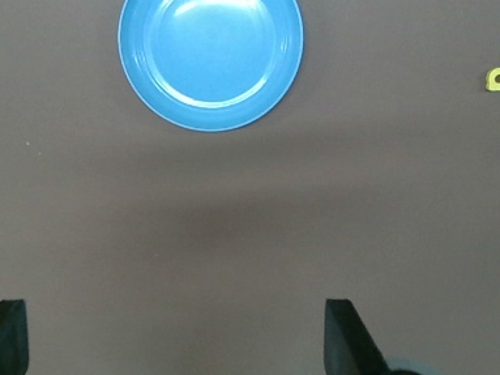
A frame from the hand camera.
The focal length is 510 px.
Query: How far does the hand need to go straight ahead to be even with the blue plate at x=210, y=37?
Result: I'd say 15.8 inches.
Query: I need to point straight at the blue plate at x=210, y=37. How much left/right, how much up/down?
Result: The offset is 0.5 inches right and 4.6 inches up.
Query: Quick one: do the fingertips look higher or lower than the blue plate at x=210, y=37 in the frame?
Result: The fingertips are lower in the frame.
